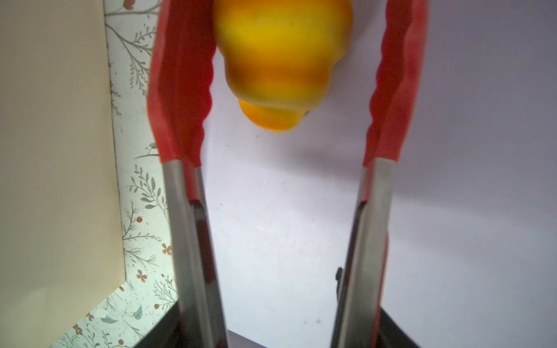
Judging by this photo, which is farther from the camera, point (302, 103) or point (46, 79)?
point (46, 79)

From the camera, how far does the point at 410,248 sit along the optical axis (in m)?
0.126

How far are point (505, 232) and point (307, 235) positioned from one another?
0.371 feet

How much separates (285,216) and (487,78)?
13.4 centimetres

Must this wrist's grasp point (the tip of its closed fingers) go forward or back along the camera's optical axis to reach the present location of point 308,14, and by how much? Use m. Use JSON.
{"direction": "back", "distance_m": 0.018}

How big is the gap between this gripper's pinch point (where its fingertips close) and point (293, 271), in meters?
0.065

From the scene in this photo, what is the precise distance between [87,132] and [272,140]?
0.500ft

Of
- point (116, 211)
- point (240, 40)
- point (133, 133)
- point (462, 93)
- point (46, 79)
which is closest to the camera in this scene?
point (240, 40)

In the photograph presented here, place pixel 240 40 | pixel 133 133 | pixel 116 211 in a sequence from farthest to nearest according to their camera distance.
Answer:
pixel 116 211 > pixel 133 133 > pixel 240 40

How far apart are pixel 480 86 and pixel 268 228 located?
147mm

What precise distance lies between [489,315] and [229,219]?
0.598 ft

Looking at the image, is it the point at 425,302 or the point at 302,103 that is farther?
the point at 425,302

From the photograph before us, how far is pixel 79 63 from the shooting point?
0.473ft

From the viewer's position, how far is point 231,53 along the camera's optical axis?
3.39 inches

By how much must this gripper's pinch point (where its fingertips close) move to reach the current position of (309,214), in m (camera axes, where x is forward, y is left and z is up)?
(0.045, -0.025, 0.020)

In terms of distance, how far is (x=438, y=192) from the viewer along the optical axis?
115 millimetres

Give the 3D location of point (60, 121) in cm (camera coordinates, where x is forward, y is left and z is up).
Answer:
(13.9, 15.5, 3.2)

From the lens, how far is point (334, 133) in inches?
4.84

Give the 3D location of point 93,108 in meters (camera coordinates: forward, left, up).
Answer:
(0.158, 0.150, 0.046)

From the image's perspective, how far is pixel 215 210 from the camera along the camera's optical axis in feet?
0.525

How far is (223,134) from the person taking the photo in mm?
144

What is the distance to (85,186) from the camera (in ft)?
0.531

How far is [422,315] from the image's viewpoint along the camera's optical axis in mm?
134

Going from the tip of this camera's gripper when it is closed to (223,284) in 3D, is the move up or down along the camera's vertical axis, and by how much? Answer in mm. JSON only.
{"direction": "down", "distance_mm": 47}

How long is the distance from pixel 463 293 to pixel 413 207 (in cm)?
6.2

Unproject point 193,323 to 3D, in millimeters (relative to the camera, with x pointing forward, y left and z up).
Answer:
(58, 25, -43)
